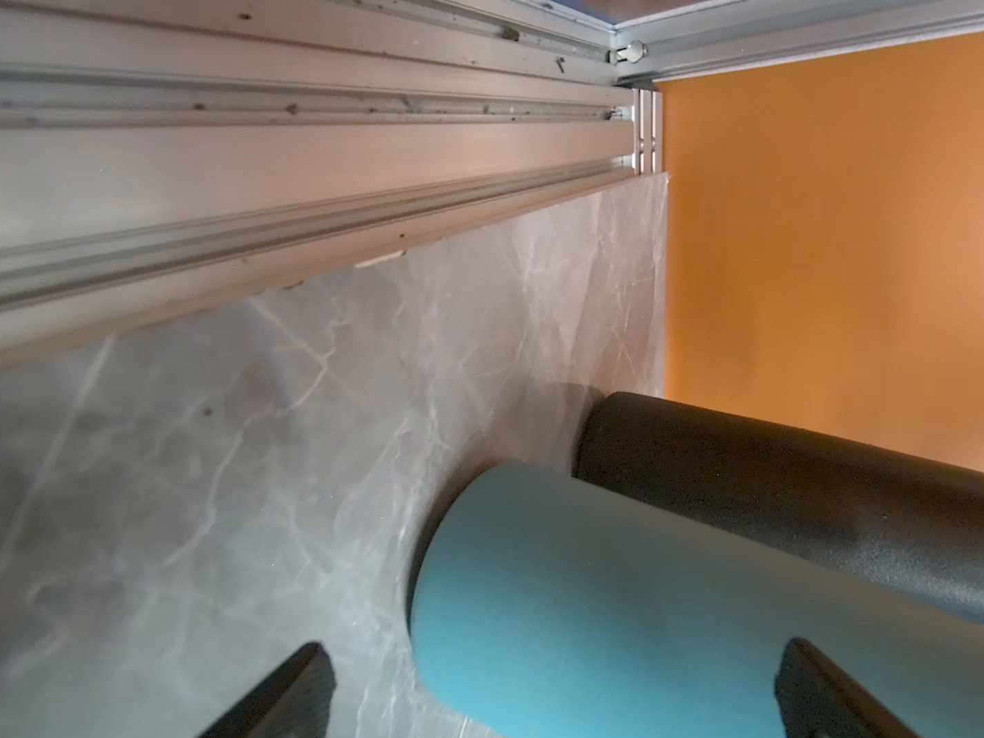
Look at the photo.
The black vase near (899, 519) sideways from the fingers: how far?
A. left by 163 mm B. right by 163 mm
B.
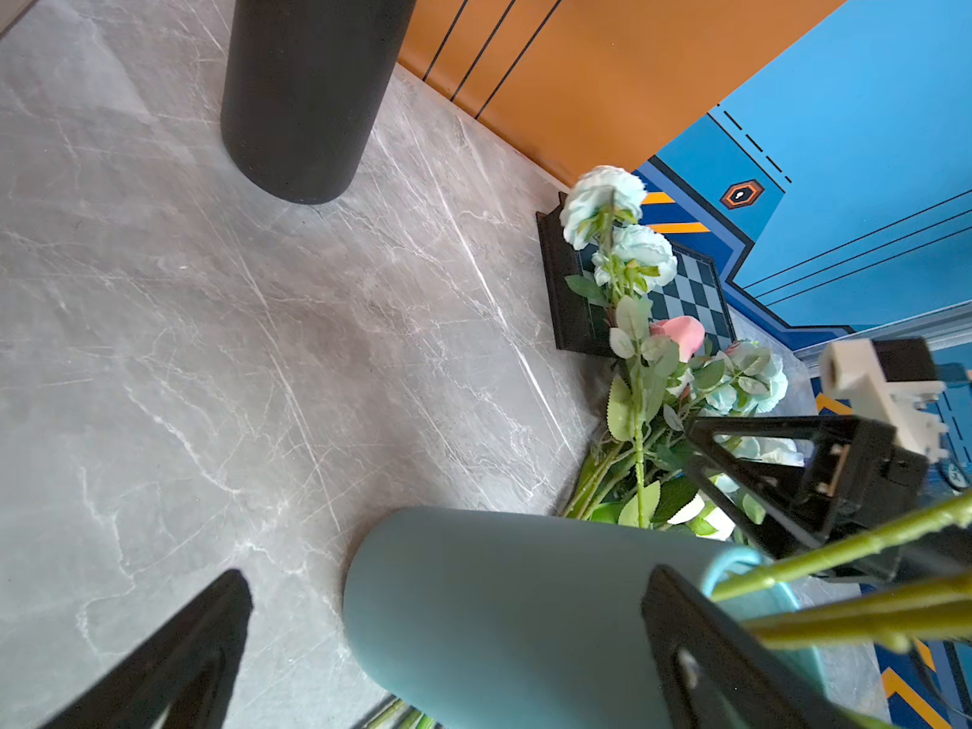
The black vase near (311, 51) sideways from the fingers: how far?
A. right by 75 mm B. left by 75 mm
B.
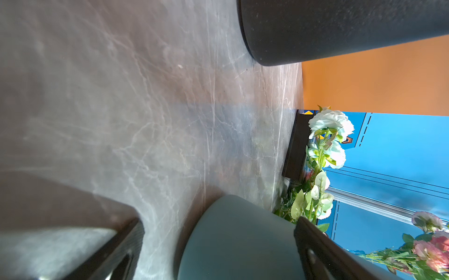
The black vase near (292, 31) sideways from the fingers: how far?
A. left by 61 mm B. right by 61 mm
B.
